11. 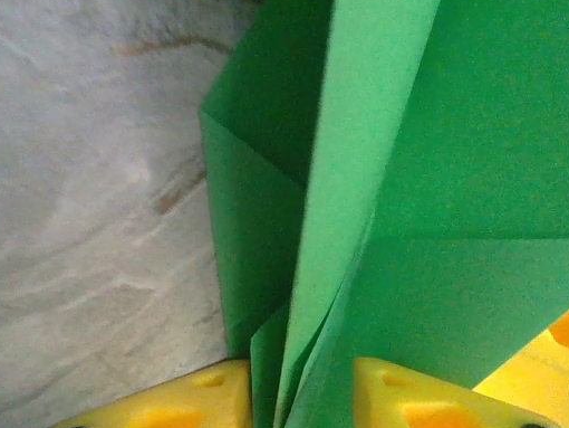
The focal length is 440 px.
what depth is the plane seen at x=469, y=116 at Approx. 6.7 centimeters
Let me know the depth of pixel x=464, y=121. Approx. 6.8 centimeters
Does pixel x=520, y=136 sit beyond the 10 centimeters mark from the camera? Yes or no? No
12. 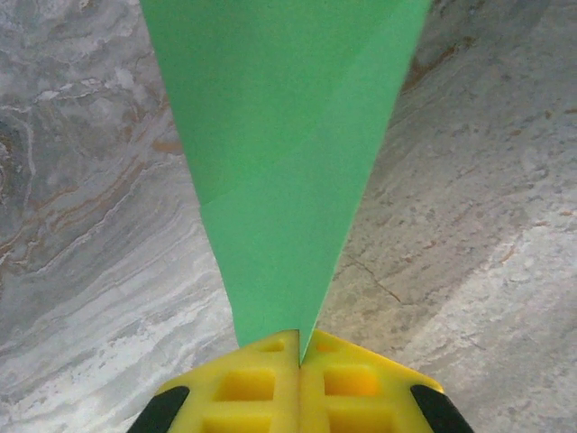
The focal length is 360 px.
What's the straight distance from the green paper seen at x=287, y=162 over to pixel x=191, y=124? Approx. 3.6 centimeters
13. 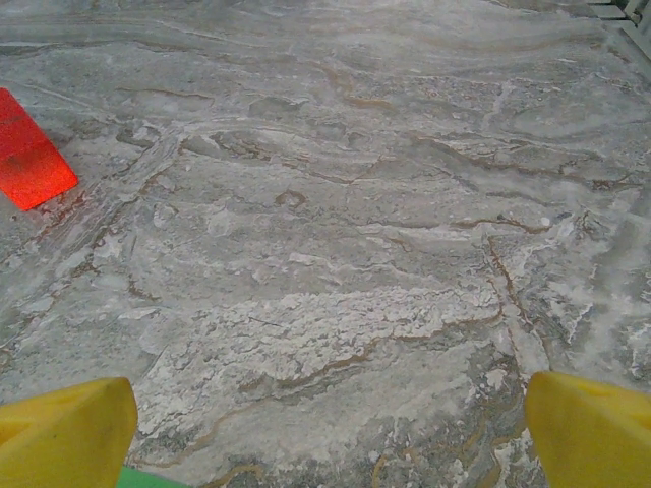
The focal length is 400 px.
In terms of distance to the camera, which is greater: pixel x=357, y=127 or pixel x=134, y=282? Pixel x=357, y=127
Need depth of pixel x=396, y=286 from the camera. Approx. 17.0 centimeters
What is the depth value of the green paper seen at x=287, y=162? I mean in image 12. Approx. 11.4 centimeters
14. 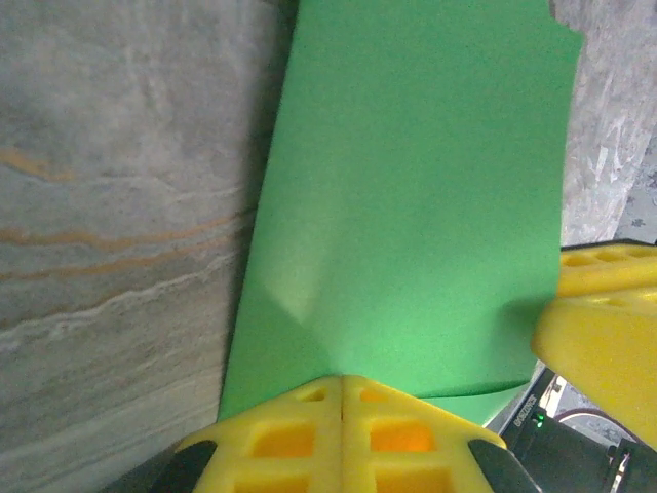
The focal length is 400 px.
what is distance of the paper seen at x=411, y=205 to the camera Approx. 8.5 centimeters
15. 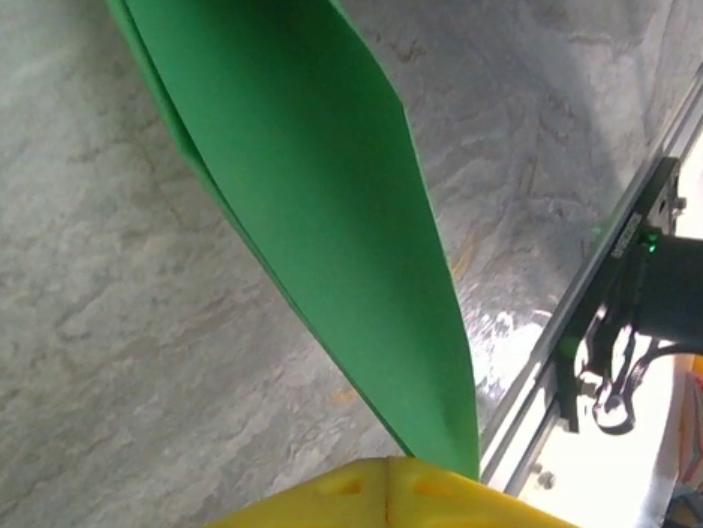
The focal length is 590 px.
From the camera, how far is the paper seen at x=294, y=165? Approx. 9.4 centimeters
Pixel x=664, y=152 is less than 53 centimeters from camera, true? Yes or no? Yes
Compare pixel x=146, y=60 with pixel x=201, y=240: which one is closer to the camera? Pixel x=146, y=60
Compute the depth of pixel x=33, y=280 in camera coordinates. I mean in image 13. Approx. 17.3 centimeters
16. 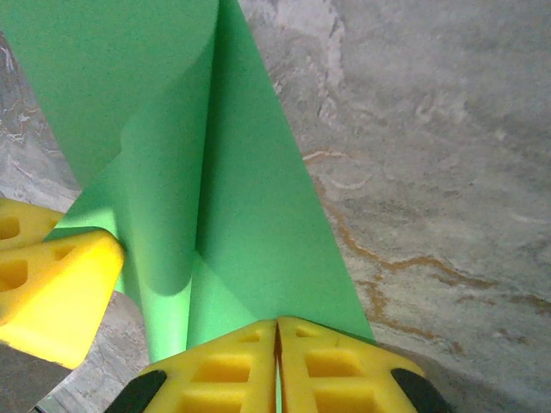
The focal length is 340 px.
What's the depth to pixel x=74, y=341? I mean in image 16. Approx. 9.8 centimeters
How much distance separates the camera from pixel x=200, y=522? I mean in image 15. Approx. 12.2 centimeters
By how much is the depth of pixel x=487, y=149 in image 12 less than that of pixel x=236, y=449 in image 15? 2.5 centimeters
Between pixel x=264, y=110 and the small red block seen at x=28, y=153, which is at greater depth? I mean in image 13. Pixel x=264, y=110
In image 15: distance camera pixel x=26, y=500 Approx. 9.3 centimeters
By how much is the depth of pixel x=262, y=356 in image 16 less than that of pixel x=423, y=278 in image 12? 3.5 centimeters
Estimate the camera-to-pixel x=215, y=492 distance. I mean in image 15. Approx. 12.4 centimeters
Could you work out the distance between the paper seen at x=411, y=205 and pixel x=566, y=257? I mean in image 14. Approx. 7.7 centimeters
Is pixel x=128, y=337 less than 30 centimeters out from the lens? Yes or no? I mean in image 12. Yes
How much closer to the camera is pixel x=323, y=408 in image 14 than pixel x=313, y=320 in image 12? 3.2 centimeters
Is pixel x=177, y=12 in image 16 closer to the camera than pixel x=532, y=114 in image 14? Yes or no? Yes
